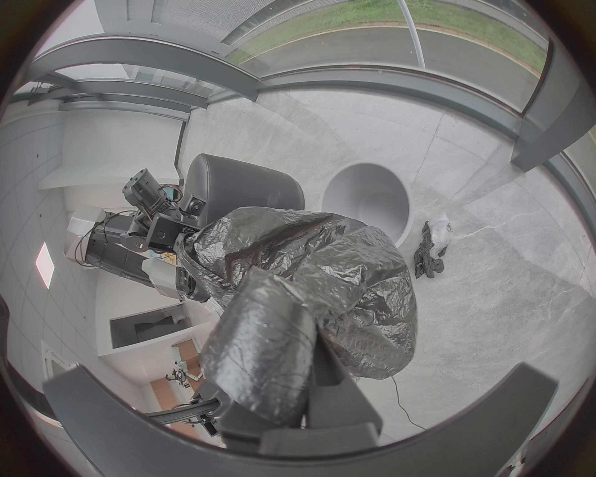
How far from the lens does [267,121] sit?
0.843m

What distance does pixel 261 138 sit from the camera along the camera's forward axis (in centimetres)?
89.1

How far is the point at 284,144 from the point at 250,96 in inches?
22.08

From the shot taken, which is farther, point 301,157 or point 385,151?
point 301,157

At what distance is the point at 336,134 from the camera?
23.01 inches

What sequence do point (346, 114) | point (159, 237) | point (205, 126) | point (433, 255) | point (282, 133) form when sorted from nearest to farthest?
point (159, 237)
point (433, 255)
point (346, 114)
point (282, 133)
point (205, 126)

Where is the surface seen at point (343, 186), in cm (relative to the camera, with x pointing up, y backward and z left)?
(14.5, -41.4, -12.6)

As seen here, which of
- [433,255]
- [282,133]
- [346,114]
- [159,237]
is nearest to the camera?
[159,237]

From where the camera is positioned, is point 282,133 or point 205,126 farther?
point 205,126

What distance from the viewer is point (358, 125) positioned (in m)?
0.517

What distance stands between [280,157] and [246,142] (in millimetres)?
414

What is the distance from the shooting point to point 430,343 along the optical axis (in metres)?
0.415

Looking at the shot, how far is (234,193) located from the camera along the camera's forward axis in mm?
466

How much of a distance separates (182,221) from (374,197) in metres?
0.493

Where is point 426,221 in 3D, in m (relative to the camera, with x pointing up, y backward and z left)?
(0.058, -0.418, -0.404)

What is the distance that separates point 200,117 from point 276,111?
6.144 feet

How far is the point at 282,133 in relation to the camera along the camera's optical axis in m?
0.778

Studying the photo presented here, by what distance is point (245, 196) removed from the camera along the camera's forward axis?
0.497 m

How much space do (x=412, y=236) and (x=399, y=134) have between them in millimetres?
351

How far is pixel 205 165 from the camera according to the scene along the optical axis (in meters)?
0.419

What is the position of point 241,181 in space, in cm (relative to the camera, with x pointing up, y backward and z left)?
(18.9, -48.6, 17.9)

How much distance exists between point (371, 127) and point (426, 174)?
263 mm

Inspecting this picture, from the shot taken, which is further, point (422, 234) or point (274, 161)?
point (274, 161)
